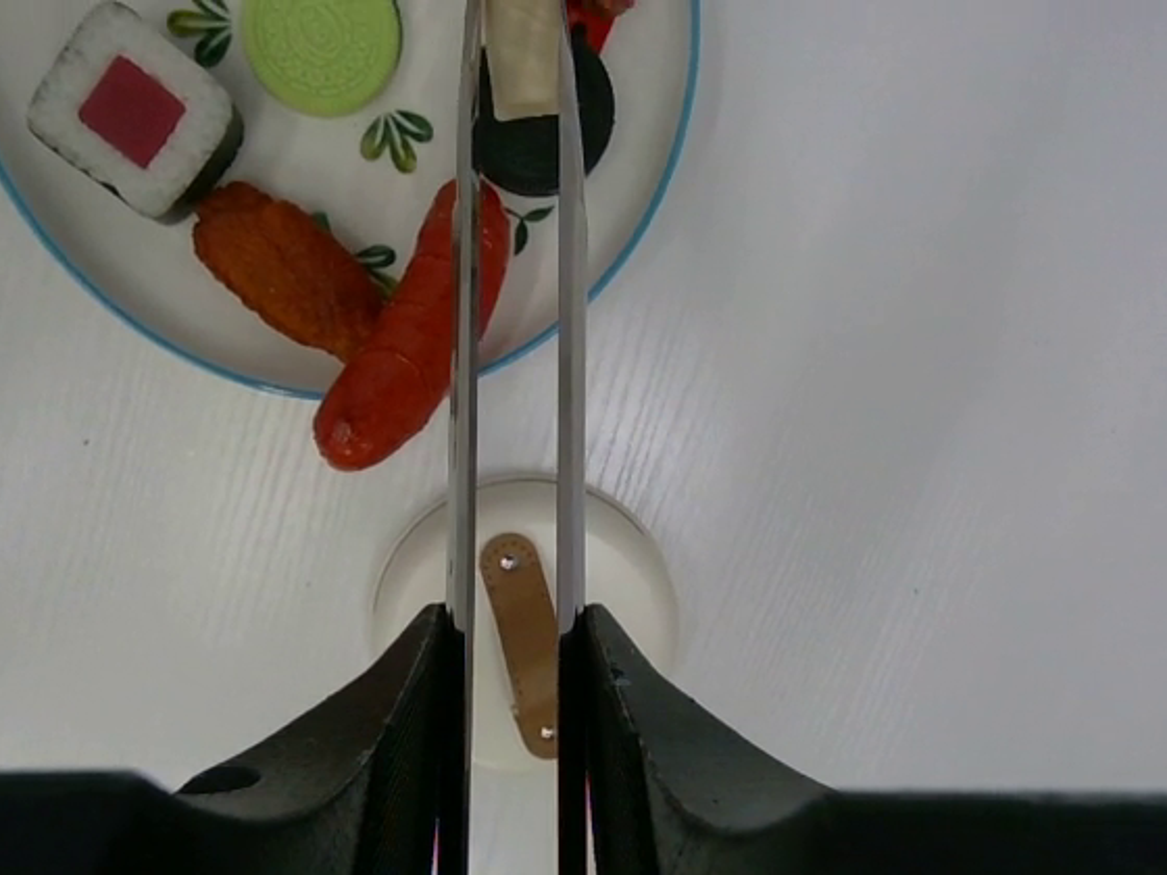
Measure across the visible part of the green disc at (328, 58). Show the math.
Actual size ≈ 4.2 cm
Opposite edges: (249, 58), (396, 58)
Size in pixels = 396 - 249 = 147 px
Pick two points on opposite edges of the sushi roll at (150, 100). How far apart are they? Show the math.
Actual size ≈ 4.0 cm
Opposite edges: (94, 178), (183, 55)
Size in pixels = √((183 - 94)² + (178 - 55)²) = 152 px
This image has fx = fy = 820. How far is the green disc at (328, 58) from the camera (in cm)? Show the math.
Distance from the camera = focal length · actual size / size in pixels = 820 · 4.2 / 147 = 23.4 cm
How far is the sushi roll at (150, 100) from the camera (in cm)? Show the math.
Distance from the camera = focal length · actual size / size in pixels = 820 · 4.0 / 152 = 21.6 cm
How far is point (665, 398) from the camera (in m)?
0.283
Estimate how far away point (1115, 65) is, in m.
0.271
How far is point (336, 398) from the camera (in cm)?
22.5
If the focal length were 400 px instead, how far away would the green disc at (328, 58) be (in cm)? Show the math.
Distance from the camera = focal length · actual size / size in pixels = 400 · 4.2 / 147 = 11.4 cm
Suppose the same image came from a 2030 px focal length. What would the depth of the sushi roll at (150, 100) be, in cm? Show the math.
Distance from the camera = focal length · actual size / size in pixels = 2030 · 4.0 / 152 = 53.4 cm
